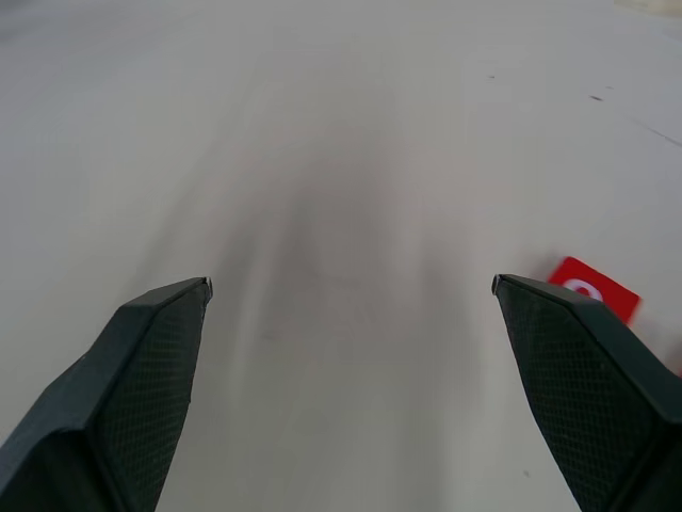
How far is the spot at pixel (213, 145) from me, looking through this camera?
Around 0.225 m.
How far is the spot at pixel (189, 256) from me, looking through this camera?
Around 0.176 m.
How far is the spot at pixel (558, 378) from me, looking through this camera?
Around 0.075 m.
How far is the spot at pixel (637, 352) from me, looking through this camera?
Around 0.064 m.
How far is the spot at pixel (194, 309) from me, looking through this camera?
Around 0.092 m.
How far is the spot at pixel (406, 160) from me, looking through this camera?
Around 0.218 m.
